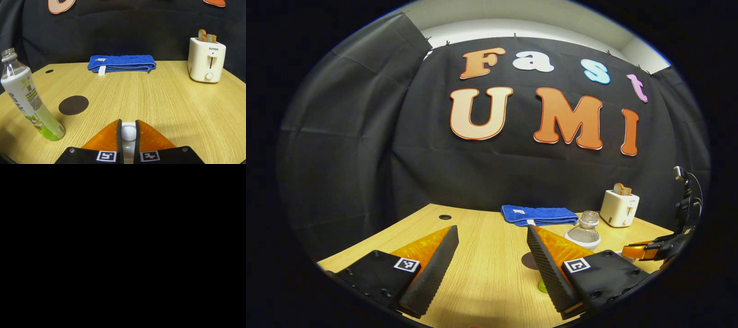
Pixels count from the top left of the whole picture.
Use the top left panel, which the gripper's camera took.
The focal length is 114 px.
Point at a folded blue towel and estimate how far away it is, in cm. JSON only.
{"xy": [122, 63], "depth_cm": 54.3}
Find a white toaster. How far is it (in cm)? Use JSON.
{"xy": [206, 60], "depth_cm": 31.7}
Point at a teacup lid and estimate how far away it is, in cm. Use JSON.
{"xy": [129, 132], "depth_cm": 12.1}
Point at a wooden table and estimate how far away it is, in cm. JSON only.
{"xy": [201, 111], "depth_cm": 22.7}
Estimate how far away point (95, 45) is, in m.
0.625
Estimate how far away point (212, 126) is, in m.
0.170
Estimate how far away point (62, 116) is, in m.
0.240
